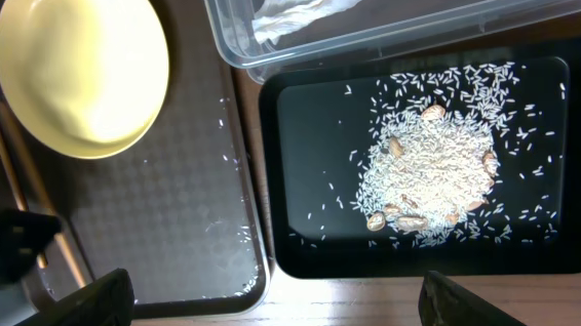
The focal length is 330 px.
how far in front of the tool tip is the black tray near (344, 256), along the approach
Round it.
0.20 m or so.
sideways move needed to align with the black tray near (344, 256)? Round it.
That's 0.07 m to the right.
